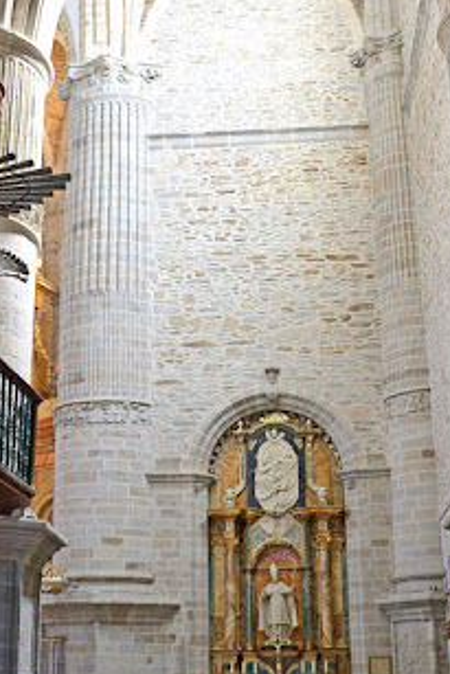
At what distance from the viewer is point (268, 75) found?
21.6m

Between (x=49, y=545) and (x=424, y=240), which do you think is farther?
(x=424, y=240)

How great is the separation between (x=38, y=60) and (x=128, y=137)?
7404 mm

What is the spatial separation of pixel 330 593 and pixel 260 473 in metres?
2.17

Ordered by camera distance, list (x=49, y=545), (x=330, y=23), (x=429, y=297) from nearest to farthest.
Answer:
(x=49, y=545)
(x=429, y=297)
(x=330, y=23)

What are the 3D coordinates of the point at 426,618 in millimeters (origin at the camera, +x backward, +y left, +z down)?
(-17440, -2840, 3945)

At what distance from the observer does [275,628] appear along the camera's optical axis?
1864cm

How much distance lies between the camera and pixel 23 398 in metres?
10.3

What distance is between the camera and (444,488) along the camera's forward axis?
1731 cm

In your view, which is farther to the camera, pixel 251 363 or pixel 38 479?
pixel 38 479

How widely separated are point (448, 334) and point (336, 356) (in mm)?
3663

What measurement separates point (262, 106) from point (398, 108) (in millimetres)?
2638

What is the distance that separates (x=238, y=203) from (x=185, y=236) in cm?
110

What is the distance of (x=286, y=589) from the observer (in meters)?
18.9

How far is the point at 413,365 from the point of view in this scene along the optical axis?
736 inches

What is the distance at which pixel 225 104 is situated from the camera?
69.9ft

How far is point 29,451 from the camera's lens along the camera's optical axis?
10389 mm

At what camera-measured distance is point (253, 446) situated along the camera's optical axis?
65.0 ft

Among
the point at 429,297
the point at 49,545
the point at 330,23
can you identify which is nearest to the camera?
the point at 49,545

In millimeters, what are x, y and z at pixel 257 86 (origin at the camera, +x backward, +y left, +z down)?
(-21507, -602, -4539)

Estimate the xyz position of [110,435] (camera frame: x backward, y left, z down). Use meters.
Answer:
(-18.89, 1.79, 1.54)

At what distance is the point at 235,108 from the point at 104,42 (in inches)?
105

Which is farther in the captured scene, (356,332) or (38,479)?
(38,479)
